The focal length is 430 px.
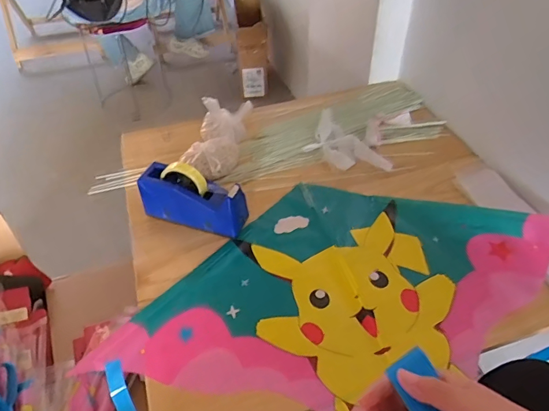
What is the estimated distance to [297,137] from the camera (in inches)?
41.48

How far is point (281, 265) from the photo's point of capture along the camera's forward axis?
80.4 cm

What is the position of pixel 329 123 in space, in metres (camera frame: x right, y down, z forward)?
(0.132, -0.198, 1.048)

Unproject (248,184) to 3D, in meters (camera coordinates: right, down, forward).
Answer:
(-0.057, -0.047, 0.965)

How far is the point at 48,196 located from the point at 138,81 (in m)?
0.94

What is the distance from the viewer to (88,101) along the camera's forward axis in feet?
7.30

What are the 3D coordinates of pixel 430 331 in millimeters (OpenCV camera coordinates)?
(253, 205, 703)

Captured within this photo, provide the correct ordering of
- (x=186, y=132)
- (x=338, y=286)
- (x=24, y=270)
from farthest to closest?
(x=186, y=132)
(x=24, y=270)
(x=338, y=286)

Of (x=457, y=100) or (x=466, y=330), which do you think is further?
(x=457, y=100)

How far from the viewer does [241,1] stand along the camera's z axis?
2339 millimetres

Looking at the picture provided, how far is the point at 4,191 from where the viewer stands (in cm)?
181.1

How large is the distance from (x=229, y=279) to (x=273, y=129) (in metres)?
0.44

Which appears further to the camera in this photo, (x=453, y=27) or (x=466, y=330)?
(x=453, y=27)

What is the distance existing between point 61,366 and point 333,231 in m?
0.60

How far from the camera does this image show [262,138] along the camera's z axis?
43.15 inches

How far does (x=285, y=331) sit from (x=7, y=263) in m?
0.70

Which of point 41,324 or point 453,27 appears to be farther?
point 453,27

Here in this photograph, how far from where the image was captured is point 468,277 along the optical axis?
75.7 centimetres

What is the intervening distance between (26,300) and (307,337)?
2.306 ft

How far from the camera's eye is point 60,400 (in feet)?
2.66

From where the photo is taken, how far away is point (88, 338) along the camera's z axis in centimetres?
94.8

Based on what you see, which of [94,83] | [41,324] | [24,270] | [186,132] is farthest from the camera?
[94,83]

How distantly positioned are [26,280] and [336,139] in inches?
32.03
